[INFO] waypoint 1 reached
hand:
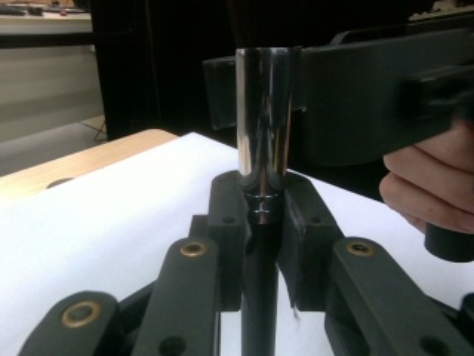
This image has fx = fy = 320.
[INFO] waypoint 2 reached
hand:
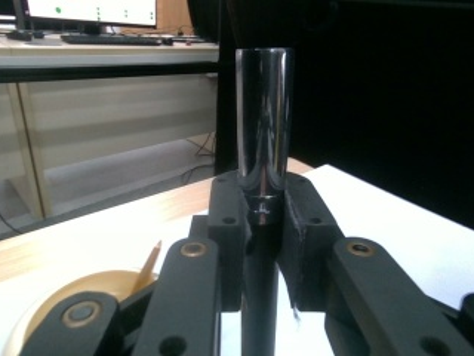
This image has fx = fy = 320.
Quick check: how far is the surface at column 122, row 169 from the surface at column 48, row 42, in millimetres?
About 713 mm
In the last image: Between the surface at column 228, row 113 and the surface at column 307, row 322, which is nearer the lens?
The surface at column 307, row 322
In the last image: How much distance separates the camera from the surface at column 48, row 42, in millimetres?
About 1266 mm
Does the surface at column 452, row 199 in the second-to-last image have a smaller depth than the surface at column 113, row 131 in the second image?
Yes
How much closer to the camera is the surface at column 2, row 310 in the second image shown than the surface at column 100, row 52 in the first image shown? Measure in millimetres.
901 mm
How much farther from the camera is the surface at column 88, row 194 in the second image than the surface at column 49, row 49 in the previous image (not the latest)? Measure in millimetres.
237 mm
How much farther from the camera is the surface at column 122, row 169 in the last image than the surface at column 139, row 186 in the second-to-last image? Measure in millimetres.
1333 mm
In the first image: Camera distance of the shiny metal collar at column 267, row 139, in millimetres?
About 74 mm
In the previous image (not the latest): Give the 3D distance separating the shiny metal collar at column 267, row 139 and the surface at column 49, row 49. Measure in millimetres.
About 1637 mm
